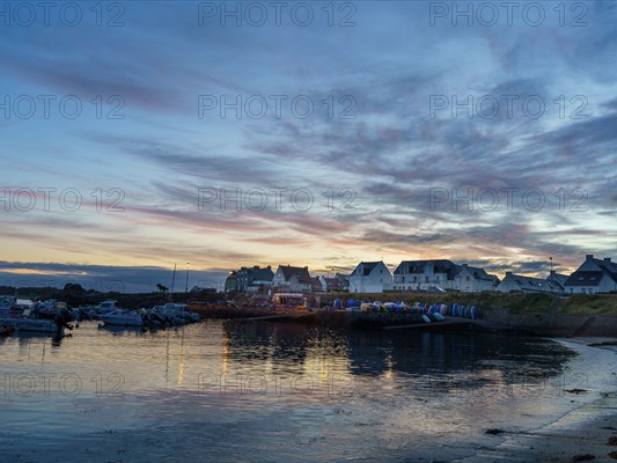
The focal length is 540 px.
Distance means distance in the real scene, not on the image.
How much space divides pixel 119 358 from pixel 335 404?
944 inches

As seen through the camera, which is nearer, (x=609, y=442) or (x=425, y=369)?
(x=609, y=442)

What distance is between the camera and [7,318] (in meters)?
66.7

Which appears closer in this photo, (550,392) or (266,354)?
(550,392)

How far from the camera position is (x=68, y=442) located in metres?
18.7

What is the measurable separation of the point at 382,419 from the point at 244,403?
6.98 metres

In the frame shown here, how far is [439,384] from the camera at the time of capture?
34.2m

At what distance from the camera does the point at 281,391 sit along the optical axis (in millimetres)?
30193

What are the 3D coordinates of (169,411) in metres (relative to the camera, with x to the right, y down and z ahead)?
(-6.17, 8.01, 24.19)

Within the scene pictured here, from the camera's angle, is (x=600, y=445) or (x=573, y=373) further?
(x=573, y=373)

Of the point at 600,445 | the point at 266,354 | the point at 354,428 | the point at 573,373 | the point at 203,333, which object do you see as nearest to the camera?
the point at 600,445

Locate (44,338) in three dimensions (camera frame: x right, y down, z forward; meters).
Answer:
(-29.12, 11.84, 60.15)

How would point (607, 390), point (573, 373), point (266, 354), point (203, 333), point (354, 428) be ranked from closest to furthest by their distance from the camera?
1. point (354, 428)
2. point (607, 390)
3. point (573, 373)
4. point (266, 354)
5. point (203, 333)

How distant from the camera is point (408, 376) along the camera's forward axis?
3752 cm

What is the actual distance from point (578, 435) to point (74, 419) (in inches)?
767

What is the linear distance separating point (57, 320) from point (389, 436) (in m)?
61.1

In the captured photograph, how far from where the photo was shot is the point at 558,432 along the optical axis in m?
20.8

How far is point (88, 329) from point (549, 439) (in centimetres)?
7273

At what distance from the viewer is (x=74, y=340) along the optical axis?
59.4 m

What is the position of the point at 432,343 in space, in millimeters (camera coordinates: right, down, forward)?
(15649, 14136, 68600)

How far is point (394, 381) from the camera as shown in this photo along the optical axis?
115 feet

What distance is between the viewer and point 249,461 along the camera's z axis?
17.2 m

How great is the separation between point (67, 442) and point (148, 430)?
3.02m
